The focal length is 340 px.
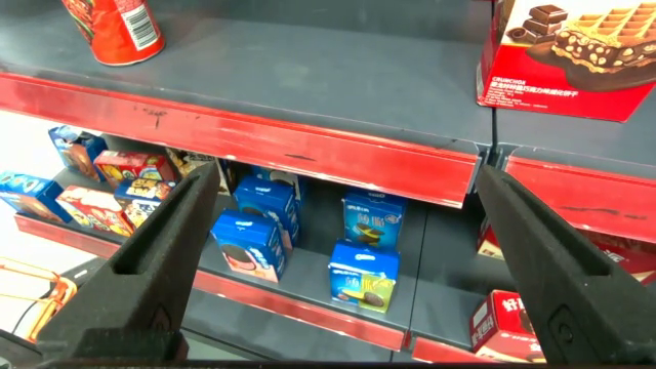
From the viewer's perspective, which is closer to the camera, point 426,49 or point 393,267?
point 426,49

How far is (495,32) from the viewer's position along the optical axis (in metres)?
0.232

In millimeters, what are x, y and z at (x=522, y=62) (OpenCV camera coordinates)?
(131, -82, 223)

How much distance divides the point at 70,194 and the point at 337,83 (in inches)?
24.23

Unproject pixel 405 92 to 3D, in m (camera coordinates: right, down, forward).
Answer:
(0.065, -0.075, 0.275)

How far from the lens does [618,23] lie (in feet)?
0.625

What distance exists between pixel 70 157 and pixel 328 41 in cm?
73.9

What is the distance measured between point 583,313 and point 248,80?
289 mm

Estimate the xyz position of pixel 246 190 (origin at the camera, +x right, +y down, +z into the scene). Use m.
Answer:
(-0.141, 0.010, 0.594)

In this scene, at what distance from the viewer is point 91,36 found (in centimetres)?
31.0

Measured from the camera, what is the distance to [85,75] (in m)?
0.320

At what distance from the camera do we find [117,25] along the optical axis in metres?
0.301

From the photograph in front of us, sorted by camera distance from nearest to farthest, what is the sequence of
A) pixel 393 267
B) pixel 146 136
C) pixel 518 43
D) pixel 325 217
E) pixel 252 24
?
pixel 518 43 → pixel 146 136 → pixel 252 24 → pixel 393 267 → pixel 325 217

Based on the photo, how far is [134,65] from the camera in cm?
32.9

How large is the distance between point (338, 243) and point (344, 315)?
138 mm

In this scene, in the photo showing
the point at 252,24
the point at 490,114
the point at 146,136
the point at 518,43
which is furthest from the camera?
the point at 252,24

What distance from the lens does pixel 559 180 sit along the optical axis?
0.219 meters

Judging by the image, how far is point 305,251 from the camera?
63.1 centimetres

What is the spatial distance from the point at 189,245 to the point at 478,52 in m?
0.314

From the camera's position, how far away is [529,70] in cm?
22.5

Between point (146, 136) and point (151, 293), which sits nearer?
point (151, 293)

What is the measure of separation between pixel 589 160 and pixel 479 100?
0.083m

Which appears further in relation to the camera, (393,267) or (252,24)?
(393,267)
